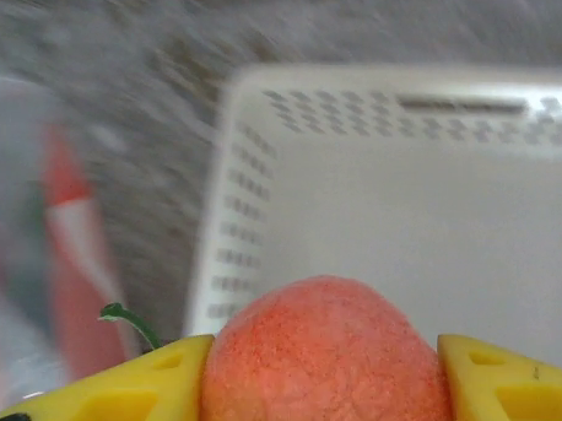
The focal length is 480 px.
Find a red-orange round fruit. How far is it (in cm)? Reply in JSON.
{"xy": [324, 383], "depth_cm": 7.3}
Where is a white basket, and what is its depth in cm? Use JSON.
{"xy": [523, 208], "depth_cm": 29.9}
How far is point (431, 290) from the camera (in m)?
0.298
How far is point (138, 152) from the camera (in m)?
0.361
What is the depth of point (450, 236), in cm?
30.4
